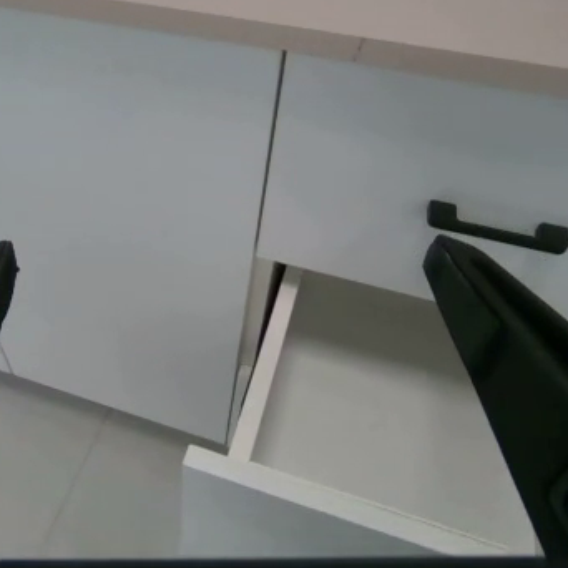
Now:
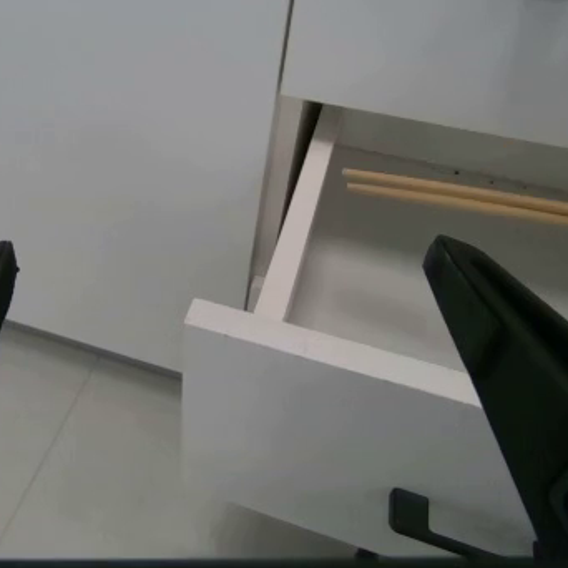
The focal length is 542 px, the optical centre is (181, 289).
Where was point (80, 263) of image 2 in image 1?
[96, 347]
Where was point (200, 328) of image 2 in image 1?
[193, 468]
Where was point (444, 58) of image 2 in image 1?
[375, 244]
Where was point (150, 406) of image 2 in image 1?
[153, 454]
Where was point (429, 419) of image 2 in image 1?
[346, 531]
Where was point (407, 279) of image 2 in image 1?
[361, 377]
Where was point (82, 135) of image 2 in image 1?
[101, 263]
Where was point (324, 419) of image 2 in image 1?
[279, 523]
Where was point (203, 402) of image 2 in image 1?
[196, 504]
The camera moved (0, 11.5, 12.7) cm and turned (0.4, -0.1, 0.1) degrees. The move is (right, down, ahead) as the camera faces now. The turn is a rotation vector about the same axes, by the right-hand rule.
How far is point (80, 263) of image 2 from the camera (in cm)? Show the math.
Match in image 1: (96, 347)
Lens distortion: small
With the camera's turn undone = (96, 347) rotated by (-0.4, 0.1, -0.1) degrees = (97, 351)
Shift in y = 351 - 263 = 88 px
Pixels from centre = 351 - 289 = 62 px
Depth = (focal length × move down - pixels from centre × move ahead) / shift = (542 × 11.5 - 62 × 12.7) / 88 = (6233 - 787.4) / 88 = 5445.6 / 88 = 61.9 cm
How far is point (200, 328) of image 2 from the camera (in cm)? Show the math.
Match in image 1: (193, 468)
Lens distortion: small
With the camera's turn undone = (193, 468) rotated by (-0.4, 0.1, -0.1) degrees = (194, 472)
Shift in y = 472 - 328 = 144 px
Pixels from centre = 472 - 289 = 183 px
Depth = (focal length × move down - pixels from centre × move ahead) / shift = (542 × 11.5 - 183 × 12.7) / 144 = (6233 - 2324.1) / 144 = 3908.9 / 144 = 27.1 cm
